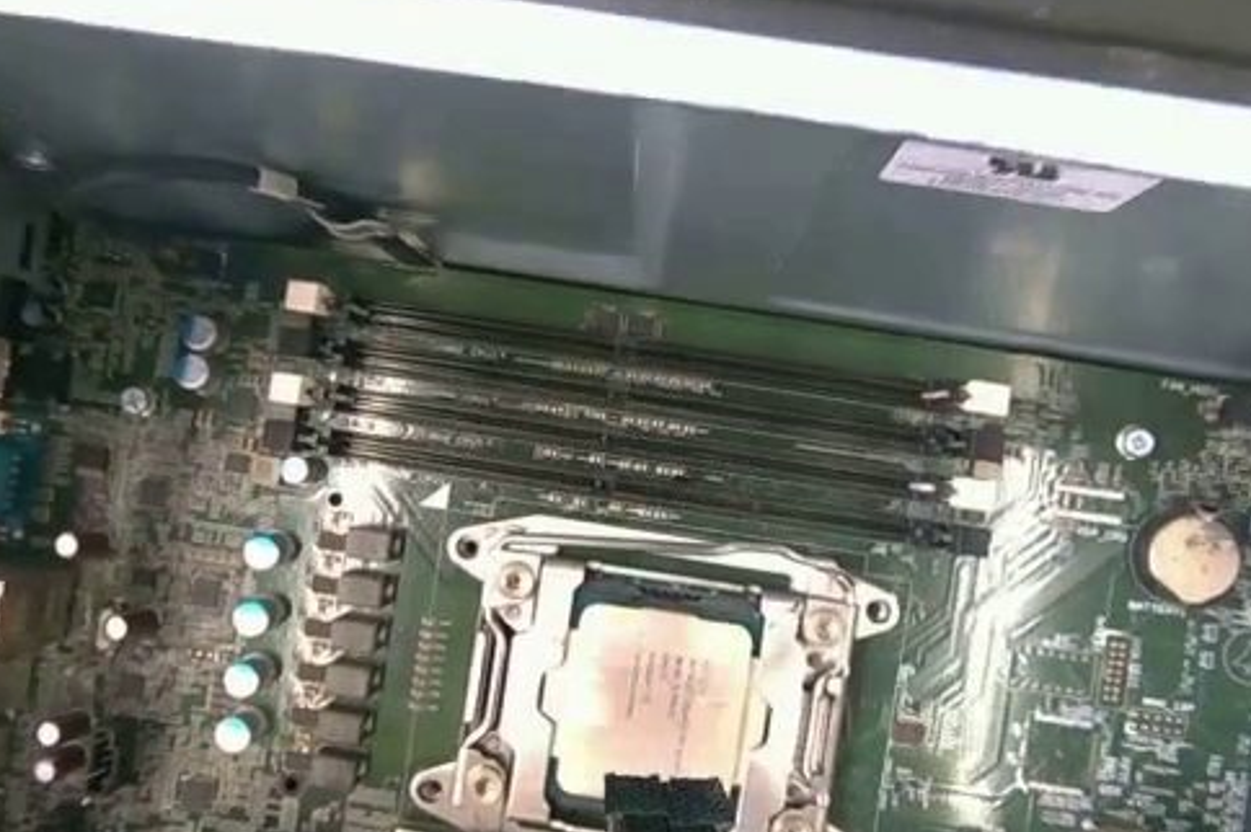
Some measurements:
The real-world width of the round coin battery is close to 2 cm.
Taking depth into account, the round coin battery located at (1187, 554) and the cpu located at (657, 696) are 12 cm apart.
